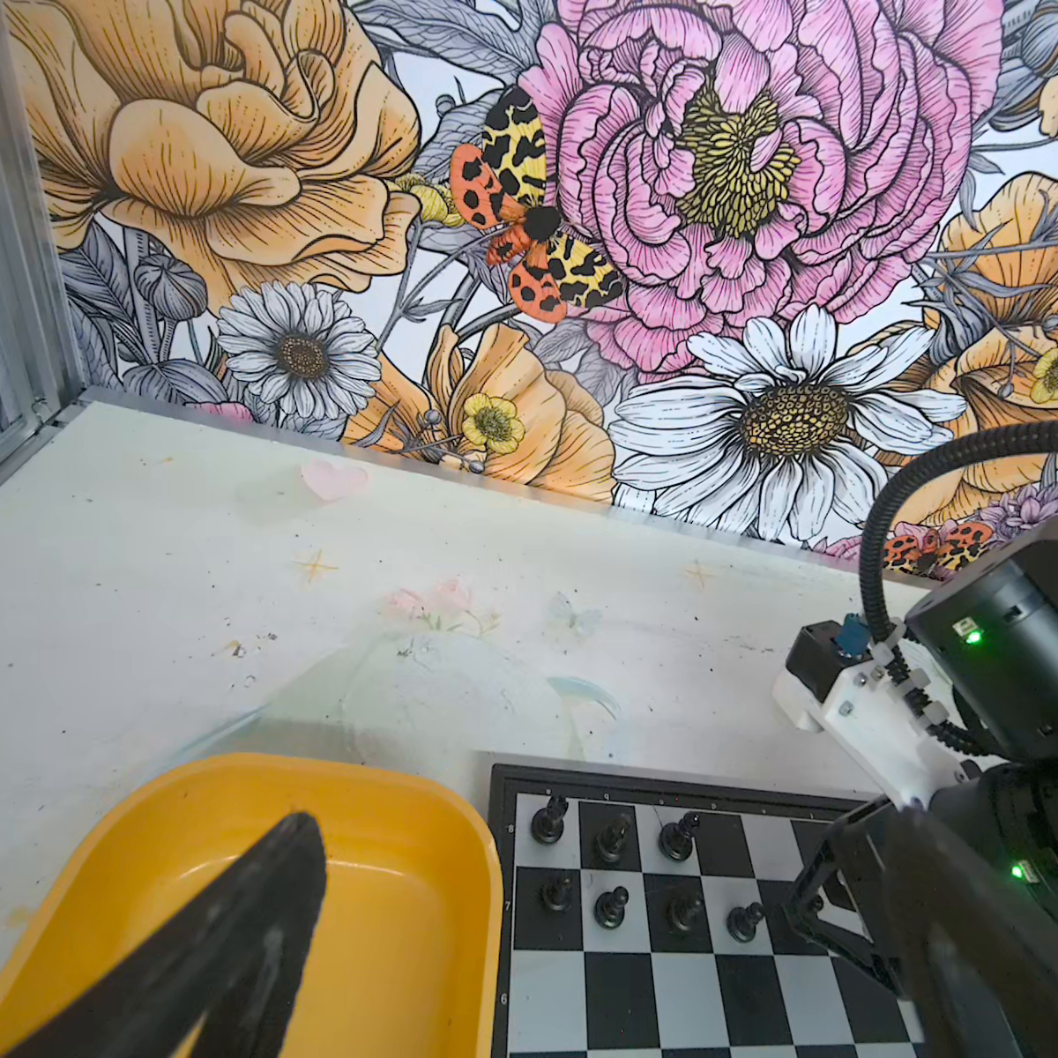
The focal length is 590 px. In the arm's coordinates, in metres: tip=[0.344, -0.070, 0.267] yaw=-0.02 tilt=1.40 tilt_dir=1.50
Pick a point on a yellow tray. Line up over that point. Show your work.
Yellow tray: at (397, 986)
Where the gripper would land: below the image
Error right in the image: about -0.017 m
Error up in the image: about 0.051 m
Image right, in the arm's axes = (cos(yaw), sin(yaw)) = (cos(-0.02), sin(-0.02)) = (1.000, -0.020)
Image up, in the arm's axes = (-sin(yaw), cos(yaw)) = (0.020, 1.000)
Move = error right * image right + error up * image up = -0.017 * (1.000, -0.020) + 0.051 * (0.020, 1.000) = (-0.016, 0.051) m
New position = tip + move = (0.344, -0.070) + (-0.016, 0.051) = (0.328, -0.019) m
Distance to move = sqrt((-0.016)^2 + 0.051^2) = 0.053 m
Lined up before moving (within 0.02 m)? 0.053 >= 0.02, so no
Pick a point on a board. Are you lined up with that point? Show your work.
Board: at (638, 989)
Where the gripper would land: below the image
Error right in the image: about 0.096 m
Error up in the image: about 0.056 m
Image right, in the arm's axes = (cos(yaw), sin(yaw)) = (cos(-0.02), sin(-0.02)) = (1.000, -0.020)
Image up, in the arm's axes = (-sin(yaw), cos(yaw)) = (0.020, 1.000)
Move = error right * image right + error up * image up = 0.096 * (1.000, -0.020) + 0.056 * (0.020, 1.000) = (0.097, 0.054) m
New position = tip + move = (0.344, -0.070) + (0.097, 0.054) = (0.441, -0.016) m
Distance to move = sqrt(0.097^2 + 0.054^2) = 0.111 m
Lined up (within 0.02 m)? 0.111 >= 0.02, so no
